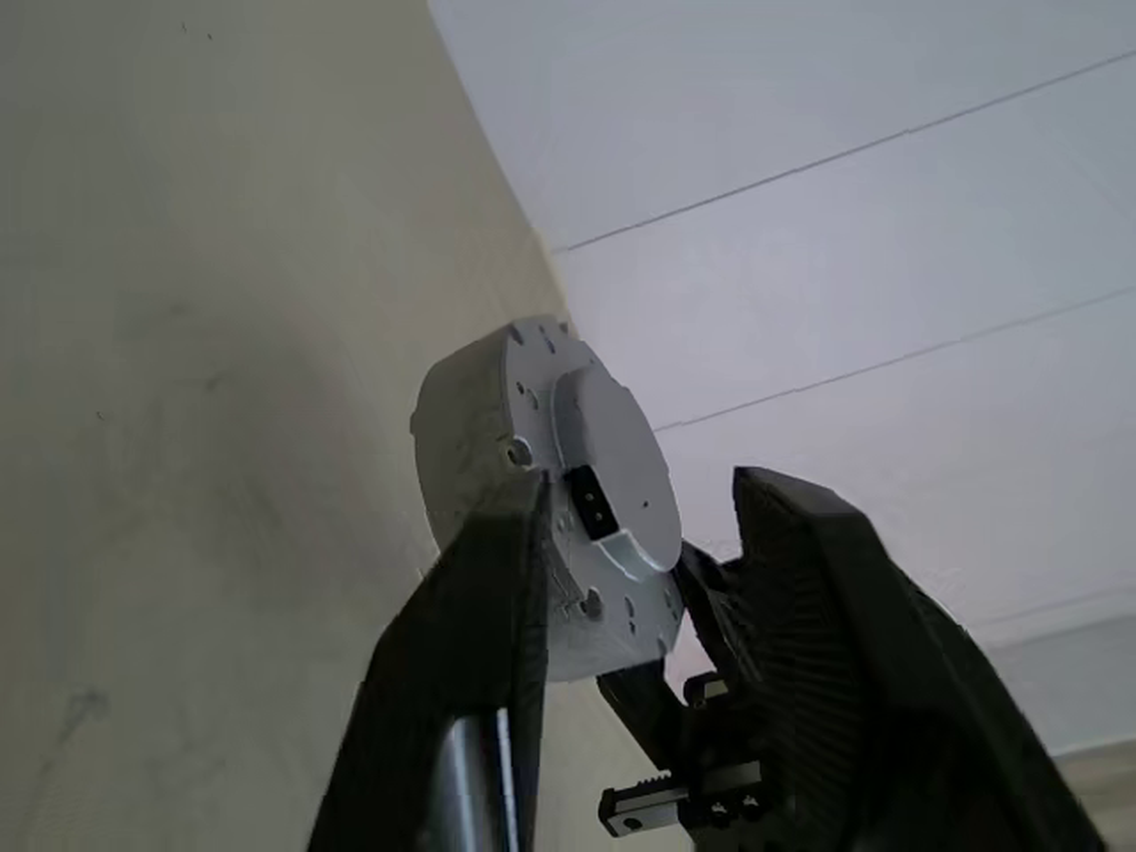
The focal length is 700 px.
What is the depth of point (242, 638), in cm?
18.8
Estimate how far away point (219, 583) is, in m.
0.187
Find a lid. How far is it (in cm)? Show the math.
Pixel: (599, 492)
Opposite edges: (472, 342), (634, 666)
Size in the image = √((634 − 472)² + (666 − 342)²) = 362 px
Physical size ≈ 8.4 cm
Depth = focal length × physical size / size in the image = 700 × 8.4 / 362 = 16.2 cm
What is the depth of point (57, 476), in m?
0.152
